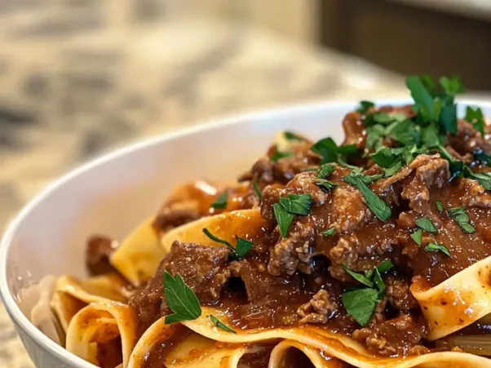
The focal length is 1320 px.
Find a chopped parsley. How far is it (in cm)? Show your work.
Position in the image: (366, 292)
Opposite edges: (353, 317), (387, 259)
Size in the image = √((387 - 353)² + (317 - 259)²) = 67 px
Actual size ≈ 1.8 cm
Depth = focal length · actual size / size in the image = 1320 · 1.8 / 67 = 35.5 cm
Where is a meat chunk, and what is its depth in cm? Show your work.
Position in the image: (193, 273)
Opposite edges: (134, 308), (228, 251)
Size in the image = √((228 - 134)² + (308 - 251)²) = 110 px
Actual size ≈ 3.1 cm
Depth = focal length · actual size / size in the image = 1320 · 3.1 / 110 = 37.2 cm
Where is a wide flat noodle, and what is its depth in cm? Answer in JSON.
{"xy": [478, 303], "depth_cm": 36.2}
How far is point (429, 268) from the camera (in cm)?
36.4
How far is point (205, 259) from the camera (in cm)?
37.5
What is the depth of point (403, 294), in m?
0.36
